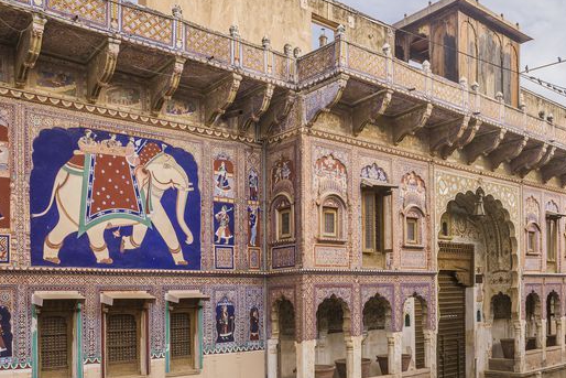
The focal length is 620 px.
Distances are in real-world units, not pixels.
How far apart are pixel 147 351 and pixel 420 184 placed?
7125 mm

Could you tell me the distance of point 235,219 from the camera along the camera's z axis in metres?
12.1

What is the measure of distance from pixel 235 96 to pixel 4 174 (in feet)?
13.5

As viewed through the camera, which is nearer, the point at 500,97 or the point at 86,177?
the point at 86,177

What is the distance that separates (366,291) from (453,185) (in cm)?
415

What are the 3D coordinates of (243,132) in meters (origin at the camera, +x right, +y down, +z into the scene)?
(-0.78, -1.12, 12.44)

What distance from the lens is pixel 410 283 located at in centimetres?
1350

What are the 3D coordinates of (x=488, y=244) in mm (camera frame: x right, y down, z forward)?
(5962, 1594, 17526)

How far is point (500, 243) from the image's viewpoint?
56.5 ft

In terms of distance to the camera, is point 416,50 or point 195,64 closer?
point 195,64

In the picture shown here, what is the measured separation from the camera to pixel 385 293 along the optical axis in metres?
13.0

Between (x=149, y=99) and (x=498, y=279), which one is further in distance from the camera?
(x=498, y=279)

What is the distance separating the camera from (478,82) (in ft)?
53.5

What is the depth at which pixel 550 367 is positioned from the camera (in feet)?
56.8

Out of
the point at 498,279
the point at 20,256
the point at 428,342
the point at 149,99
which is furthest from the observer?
the point at 498,279

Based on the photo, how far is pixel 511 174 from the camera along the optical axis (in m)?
17.1

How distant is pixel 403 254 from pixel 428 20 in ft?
22.7

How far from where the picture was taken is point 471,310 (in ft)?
55.9

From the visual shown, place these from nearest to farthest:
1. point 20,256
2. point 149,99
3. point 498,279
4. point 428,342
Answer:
point 20,256
point 149,99
point 428,342
point 498,279

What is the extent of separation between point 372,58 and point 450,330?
8.44m

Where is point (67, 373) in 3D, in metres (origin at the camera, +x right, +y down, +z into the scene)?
(-3.42, 2.93, 9.86)

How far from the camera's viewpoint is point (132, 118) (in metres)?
10.9

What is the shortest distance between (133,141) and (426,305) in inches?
292
